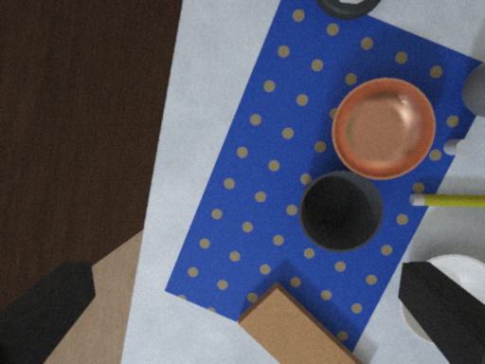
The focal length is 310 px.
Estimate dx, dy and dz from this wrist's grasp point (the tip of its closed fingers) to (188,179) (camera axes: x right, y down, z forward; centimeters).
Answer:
(-7.5, -3.4, 32.2)

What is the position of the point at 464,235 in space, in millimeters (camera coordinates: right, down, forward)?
(293, 71, 402)

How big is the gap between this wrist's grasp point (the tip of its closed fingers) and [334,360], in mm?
403

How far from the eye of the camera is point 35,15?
0.502 meters

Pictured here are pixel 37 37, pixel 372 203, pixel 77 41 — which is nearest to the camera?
pixel 372 203

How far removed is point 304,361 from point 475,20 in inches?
19.12

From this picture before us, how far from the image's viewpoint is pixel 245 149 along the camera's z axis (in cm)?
40.8

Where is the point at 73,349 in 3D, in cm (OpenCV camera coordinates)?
(-75.5, 74.7, 136.3)

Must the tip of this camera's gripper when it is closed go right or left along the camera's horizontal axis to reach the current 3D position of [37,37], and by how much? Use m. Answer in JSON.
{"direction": "left", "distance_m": 0.348}

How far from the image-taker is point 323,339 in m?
0.413

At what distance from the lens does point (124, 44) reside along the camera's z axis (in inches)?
31.46

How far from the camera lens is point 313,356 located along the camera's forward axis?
41.7 cm

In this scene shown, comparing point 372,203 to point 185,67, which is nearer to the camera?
point 372,203

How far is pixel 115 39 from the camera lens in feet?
2.458

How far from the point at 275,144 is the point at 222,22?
0.170 m

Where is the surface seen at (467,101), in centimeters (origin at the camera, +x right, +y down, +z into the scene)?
(25.9, -9.2, 35.2)

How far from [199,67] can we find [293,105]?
13.2 centimetres

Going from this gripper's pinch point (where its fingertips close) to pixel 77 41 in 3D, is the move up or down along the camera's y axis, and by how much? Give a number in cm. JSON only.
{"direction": "up", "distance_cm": 31.3}

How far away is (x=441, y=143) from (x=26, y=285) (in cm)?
78.1

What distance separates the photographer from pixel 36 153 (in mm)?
572

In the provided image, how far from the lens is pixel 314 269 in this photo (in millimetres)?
422

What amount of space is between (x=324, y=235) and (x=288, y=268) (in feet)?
0.290

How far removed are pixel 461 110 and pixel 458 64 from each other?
0.057 metres

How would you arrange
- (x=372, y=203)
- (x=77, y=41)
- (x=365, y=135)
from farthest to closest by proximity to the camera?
(x=77, y=41) → (x=365, y=135) → (x=372, y=203)

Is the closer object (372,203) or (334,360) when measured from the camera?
(372,203)

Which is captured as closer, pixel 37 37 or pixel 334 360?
pixel 334 360

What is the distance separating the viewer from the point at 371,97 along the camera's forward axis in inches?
14.90
